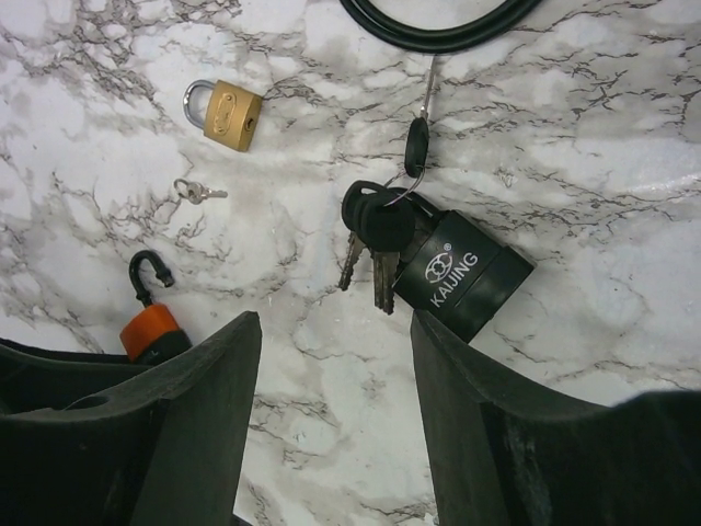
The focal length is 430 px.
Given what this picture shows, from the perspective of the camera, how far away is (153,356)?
0.302m

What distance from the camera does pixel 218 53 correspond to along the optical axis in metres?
0.278

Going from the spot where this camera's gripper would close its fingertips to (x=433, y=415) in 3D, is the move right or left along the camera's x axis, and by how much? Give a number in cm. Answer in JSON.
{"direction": "right", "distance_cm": 2.7}

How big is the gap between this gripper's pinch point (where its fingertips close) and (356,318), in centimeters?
11.2

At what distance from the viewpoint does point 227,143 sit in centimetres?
27.2

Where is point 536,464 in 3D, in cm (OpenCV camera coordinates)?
(2.2, 2.4, 5.2)

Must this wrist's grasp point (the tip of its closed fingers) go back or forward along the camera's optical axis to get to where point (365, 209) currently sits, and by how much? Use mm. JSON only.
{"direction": "forward", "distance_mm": 65}

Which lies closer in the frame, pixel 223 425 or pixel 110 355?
pixel 223 425

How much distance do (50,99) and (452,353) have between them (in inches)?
15.94

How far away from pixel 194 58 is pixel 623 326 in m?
0.301

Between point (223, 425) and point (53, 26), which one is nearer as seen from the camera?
point (223, 425)

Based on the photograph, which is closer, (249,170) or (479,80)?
(479,80)

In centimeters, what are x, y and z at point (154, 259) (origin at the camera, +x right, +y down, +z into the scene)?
(-14.9, -0.5, 32.1)

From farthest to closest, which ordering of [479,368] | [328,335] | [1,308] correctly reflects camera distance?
[1,308], [328,335], [479,368]

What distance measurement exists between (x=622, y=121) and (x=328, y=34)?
0.161 metres

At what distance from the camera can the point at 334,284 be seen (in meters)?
0.263

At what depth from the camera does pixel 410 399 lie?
25.1cm

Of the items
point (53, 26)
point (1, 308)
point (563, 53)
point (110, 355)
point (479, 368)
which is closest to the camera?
point (479, 368)

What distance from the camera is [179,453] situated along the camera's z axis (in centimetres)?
7.9

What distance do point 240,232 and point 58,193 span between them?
0.196 metres

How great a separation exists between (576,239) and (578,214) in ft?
0.039

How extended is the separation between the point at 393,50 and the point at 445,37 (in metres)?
0.029

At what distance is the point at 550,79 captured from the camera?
0.202m

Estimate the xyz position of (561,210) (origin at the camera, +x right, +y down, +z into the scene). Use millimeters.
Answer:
(100, -26, 207)

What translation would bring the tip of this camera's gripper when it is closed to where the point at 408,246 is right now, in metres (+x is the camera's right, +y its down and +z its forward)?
(0.033, -0.029, 0.067)

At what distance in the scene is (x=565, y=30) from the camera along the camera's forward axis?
0.645ft

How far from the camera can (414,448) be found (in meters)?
0.254
